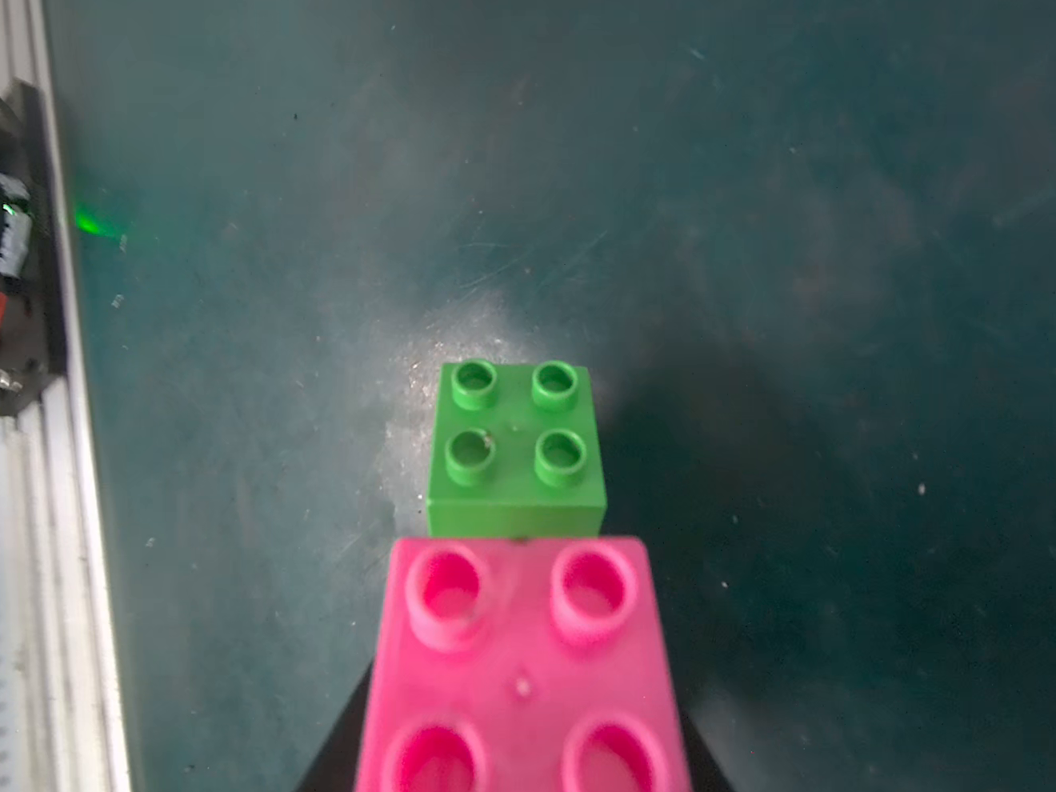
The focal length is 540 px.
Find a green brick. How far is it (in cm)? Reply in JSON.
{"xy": [514, 486], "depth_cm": 8.7}
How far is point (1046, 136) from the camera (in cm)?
11.5
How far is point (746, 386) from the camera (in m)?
0.14
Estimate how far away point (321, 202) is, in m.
0.21
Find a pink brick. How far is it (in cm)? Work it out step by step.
Position in the image: (520, 726)
Endpoints: (371, 689), (671, 689)
Size in the image = 671 - 371 = 300 px
True size: about 3.6 cm
Depth = focal length * true size / size in the image = 540 * 3.6 / 300 = 6.5 cm
